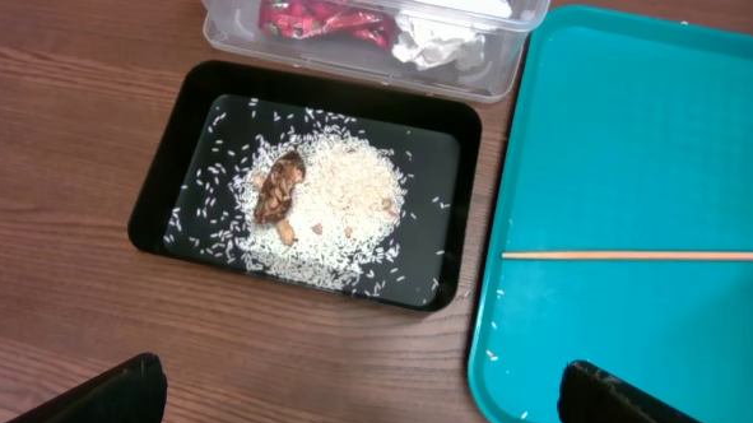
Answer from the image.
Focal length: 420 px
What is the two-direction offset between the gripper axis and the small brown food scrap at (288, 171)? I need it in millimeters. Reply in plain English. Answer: To line the gripper up with the small brown food scrap at (288, 171) in its own frame, it should move 67 mm left and 42 mm down.
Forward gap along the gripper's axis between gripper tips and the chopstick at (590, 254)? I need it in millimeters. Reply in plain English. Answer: Projected onto the approach axis, the distance from the fingertips to the chopstick at (590, 254) comes to 239 mm.
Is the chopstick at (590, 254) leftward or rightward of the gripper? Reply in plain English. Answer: Relative to my fingers, the chopstick at (590, 254) is on my right.
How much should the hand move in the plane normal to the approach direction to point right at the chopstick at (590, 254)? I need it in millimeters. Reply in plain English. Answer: The in-plane displacement from the gripper axis to the chopstick at (590, 254) amounts to 195 mm right and 102 mm down.
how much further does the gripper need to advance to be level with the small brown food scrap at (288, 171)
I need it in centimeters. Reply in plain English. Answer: For the fingertips to be even with the small brown food scrap at (288, 171), the arm must advance 28 cm.
